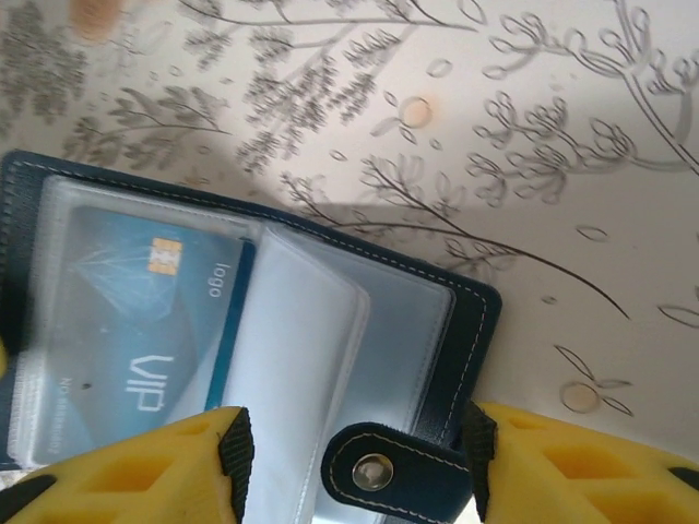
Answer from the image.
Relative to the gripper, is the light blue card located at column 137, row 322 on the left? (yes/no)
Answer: Yes
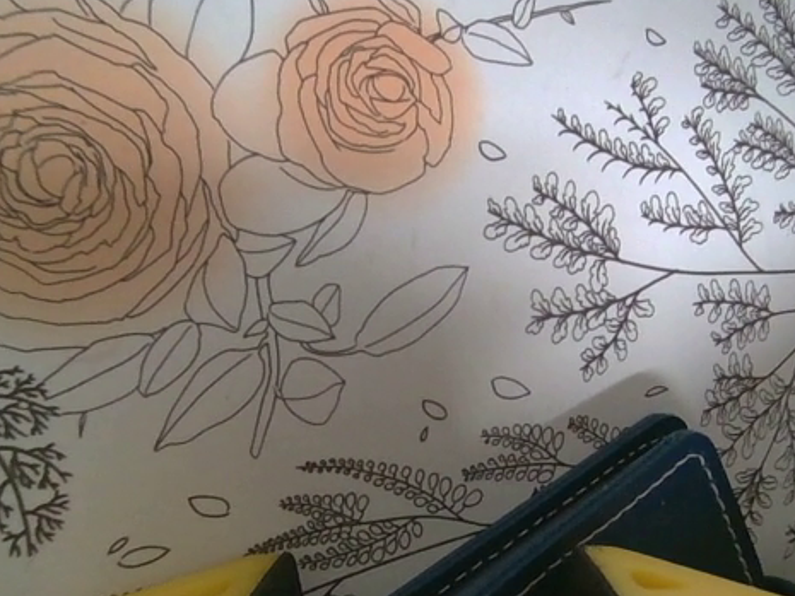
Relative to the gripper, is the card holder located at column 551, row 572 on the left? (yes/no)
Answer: No
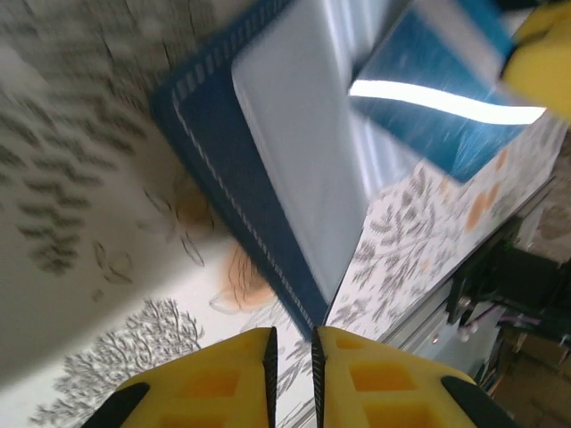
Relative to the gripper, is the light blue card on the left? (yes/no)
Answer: No
